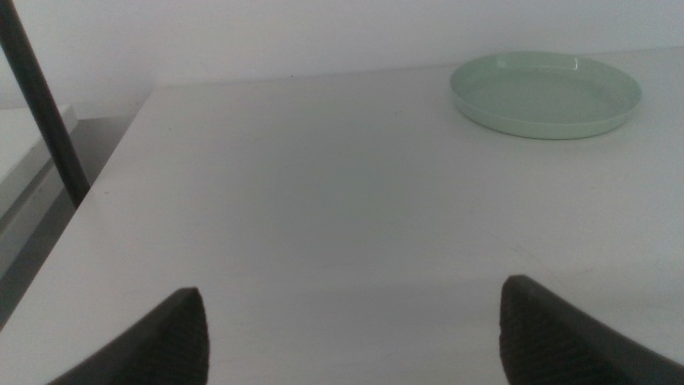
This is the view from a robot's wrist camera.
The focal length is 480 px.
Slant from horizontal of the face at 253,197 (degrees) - 0 deg
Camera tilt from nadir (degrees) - 56 deg
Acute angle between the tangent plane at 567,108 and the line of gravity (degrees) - 90 deg
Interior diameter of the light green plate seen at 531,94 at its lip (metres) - 0.19 m
